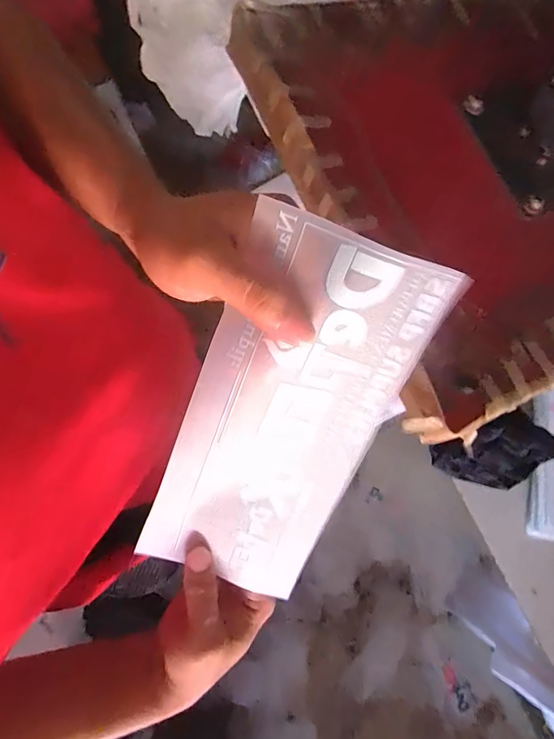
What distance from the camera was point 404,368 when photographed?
0.223 meters

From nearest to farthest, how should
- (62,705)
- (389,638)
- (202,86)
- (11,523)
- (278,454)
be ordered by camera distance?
(11,523) < (278,454) < (62,705) < (202,86) < (389,638)

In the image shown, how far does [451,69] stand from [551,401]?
45.7 centimetres

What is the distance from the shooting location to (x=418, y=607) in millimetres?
1249

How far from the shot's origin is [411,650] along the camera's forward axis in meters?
1.244

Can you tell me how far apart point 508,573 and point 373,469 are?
28.74 inches

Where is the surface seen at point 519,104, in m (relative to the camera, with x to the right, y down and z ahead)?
(0.219, -0.240, 0.379)

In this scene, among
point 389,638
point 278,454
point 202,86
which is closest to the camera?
point 278,454

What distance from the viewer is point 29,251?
0.226m

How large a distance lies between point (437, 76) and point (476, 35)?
0.289 ft

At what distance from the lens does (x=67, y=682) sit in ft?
0.994

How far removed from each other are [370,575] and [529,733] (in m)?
0.565

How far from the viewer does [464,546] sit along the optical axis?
126.4 centimetres

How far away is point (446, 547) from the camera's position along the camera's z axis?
1272 mm

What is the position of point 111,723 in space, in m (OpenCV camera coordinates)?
(-0.111, 0.239, 0.282)

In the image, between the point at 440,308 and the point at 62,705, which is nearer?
the point at 440,308

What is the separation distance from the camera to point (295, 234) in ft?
0.633

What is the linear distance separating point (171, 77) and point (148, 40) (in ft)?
0.179

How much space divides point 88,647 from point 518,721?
4.613 ft

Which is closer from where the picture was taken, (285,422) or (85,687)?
(285,422)

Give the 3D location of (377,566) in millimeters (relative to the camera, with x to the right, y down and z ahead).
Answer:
(309, 608, 1291)

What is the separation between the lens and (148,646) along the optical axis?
1.094 feet
